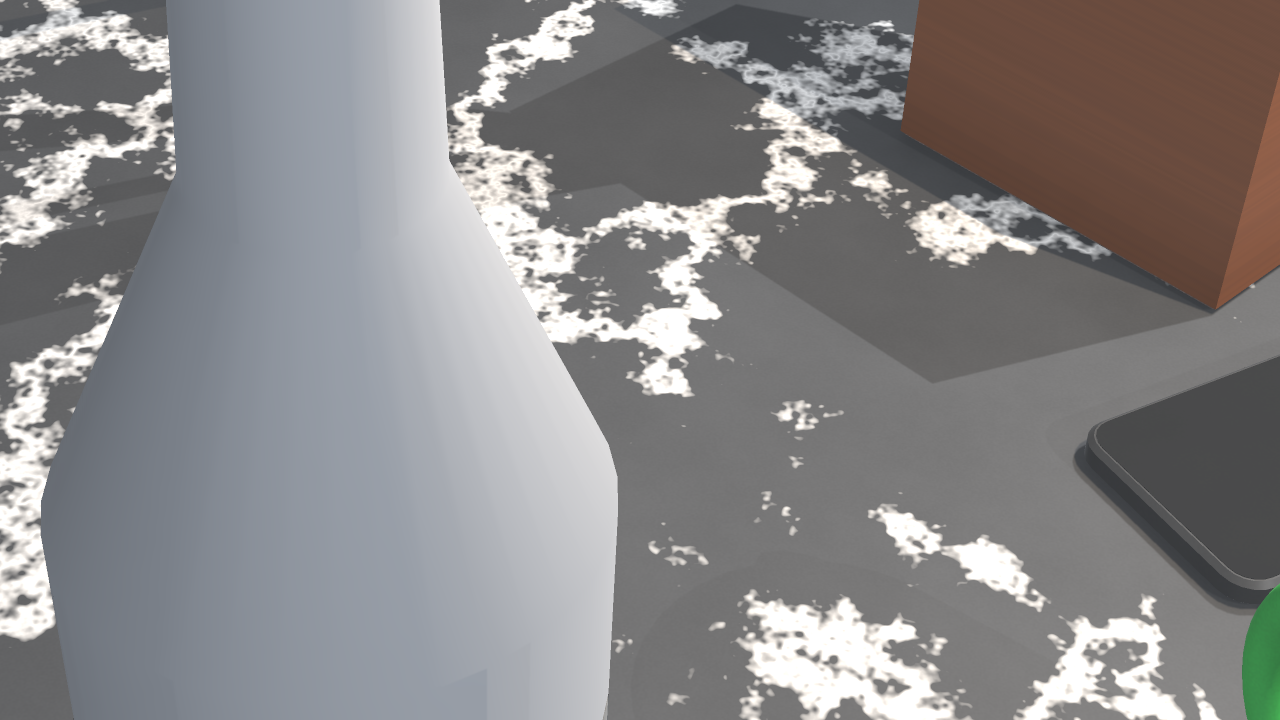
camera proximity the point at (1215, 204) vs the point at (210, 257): point at (210, 257)
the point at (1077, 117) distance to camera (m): 0.640
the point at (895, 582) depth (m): 0.545
